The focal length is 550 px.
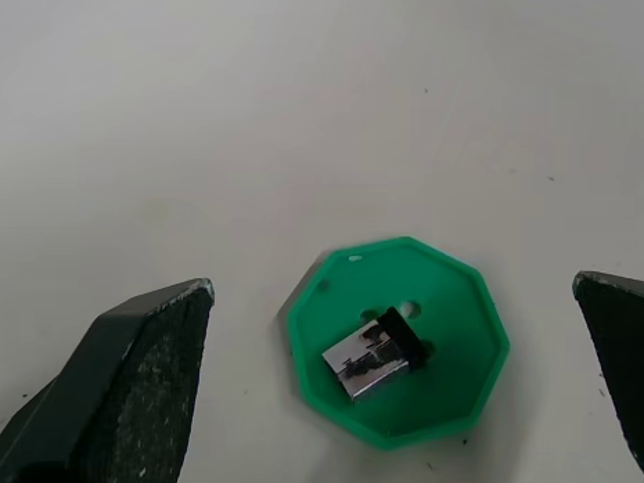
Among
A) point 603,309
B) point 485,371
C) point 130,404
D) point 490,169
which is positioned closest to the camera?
point 130,404

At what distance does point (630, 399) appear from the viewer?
0.083 m

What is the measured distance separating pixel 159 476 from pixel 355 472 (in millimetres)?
43

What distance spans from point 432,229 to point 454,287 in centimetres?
1.6

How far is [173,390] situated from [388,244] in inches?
2.58

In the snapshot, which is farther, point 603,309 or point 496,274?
point 496,274

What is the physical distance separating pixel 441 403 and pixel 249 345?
42 millimetres

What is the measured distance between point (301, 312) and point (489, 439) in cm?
4.7

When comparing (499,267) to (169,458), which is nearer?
(169,458)

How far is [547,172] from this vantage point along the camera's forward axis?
0.463 ft

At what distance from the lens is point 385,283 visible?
126 millimetres

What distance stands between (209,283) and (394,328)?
0.041 metres

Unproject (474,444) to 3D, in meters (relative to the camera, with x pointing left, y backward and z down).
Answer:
(-0.030, -0.106, 0.040)

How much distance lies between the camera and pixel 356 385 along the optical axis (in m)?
0.111

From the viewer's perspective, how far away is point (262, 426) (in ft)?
0.359

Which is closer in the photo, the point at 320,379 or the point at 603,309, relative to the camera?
the point at 603,309

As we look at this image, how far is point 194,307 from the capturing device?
94mm

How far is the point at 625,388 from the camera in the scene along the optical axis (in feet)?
0.276

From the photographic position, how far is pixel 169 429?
80mm

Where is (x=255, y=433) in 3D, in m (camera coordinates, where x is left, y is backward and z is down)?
(0.013, -0.108, 0.038)

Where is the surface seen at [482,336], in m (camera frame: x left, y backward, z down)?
(-0.035, -0.117, 0.021)

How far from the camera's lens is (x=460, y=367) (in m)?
0.114

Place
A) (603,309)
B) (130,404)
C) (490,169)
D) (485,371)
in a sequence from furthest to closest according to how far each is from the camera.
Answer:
1. (490,169)
2. (485,371)
3. (603,309)
4. (130,404)
